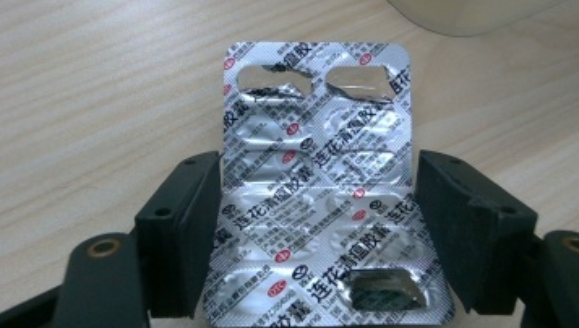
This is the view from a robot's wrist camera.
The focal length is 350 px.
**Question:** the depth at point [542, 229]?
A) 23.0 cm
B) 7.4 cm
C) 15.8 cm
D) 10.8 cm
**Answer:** D

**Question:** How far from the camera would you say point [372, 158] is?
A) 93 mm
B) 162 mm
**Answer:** A

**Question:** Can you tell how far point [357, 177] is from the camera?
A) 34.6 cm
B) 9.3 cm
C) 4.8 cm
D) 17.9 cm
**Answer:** B

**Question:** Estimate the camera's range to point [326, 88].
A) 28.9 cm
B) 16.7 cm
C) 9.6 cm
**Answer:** C

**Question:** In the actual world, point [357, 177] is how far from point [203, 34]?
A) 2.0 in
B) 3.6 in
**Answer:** B

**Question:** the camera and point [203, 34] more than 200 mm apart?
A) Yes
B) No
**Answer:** B

